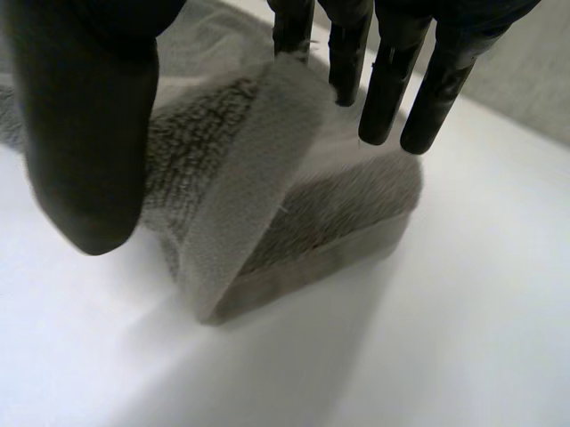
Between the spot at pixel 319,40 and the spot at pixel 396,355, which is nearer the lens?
the spot at pixel 396,355

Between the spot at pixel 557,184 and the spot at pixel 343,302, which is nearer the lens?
the spot at pixel 343,302

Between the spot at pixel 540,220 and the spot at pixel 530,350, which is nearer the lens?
the spot at pixel 530,350

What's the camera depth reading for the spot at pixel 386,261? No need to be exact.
approx. 31 cm

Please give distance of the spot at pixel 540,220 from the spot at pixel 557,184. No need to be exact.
approx. 8 cm

